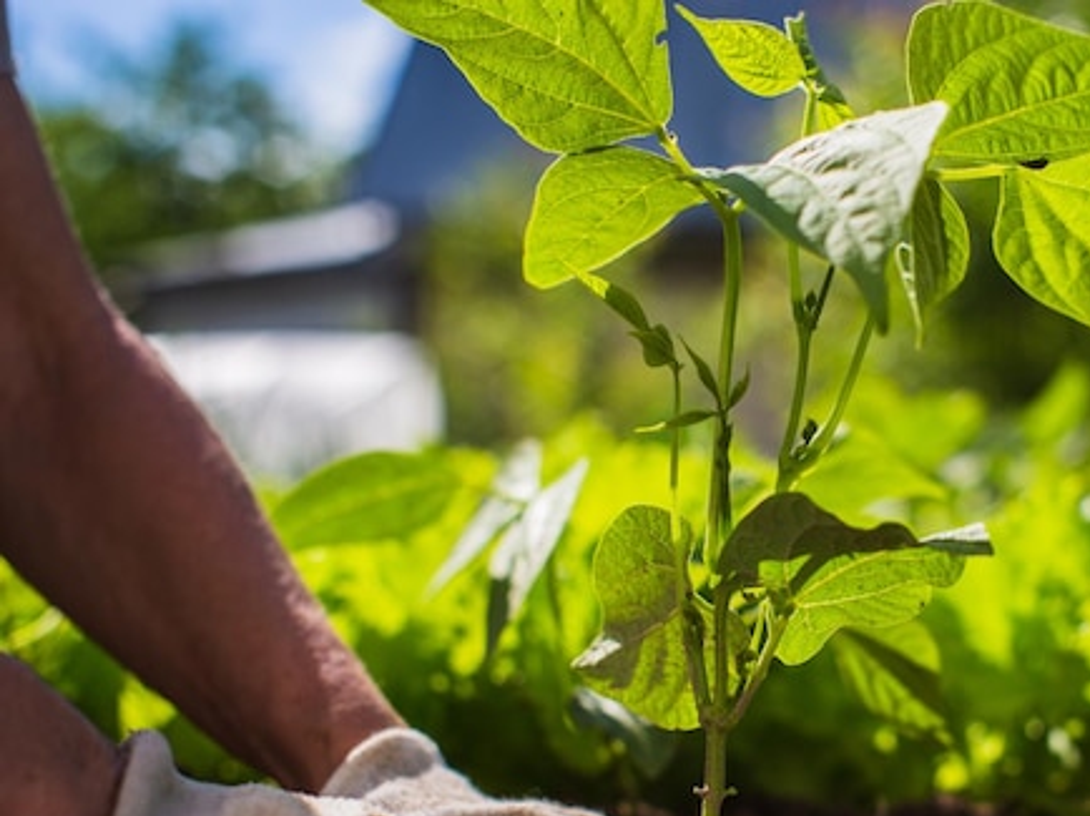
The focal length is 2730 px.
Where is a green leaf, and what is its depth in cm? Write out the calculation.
Pixel: (837, 571)
Edges: (717, 563), (985, 553)
Span in pixels = sqrt((985 - 717)**2 + (563 - 553)**2) = 268 px
True span ~ 8.8 cm
Distance = focal length * true span / span in pixels = 2730 * 8.8 / 268 = 89.6 cm
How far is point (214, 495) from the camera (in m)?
1.134
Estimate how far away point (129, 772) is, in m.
0.858
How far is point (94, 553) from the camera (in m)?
1.147
